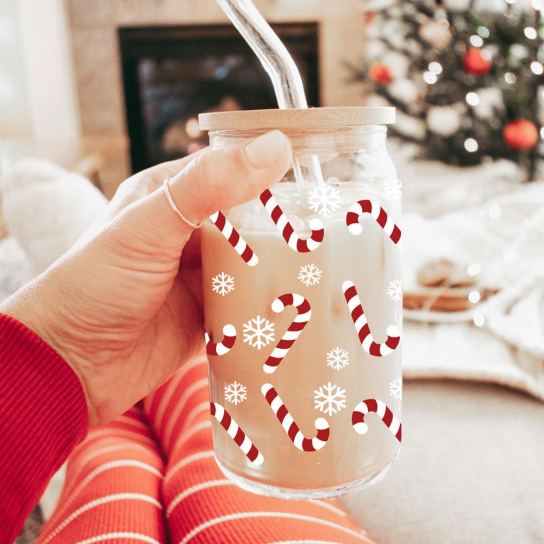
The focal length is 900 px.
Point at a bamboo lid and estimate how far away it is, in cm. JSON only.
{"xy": [298, 117], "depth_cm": 32.7}
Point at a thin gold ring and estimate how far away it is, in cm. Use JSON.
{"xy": [176, 206], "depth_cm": 36.3}
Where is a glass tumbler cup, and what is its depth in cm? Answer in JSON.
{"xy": [305, 309], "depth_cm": 34.5}
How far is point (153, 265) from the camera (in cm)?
39.6
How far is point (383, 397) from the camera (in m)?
0.369
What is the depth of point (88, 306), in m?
0.399
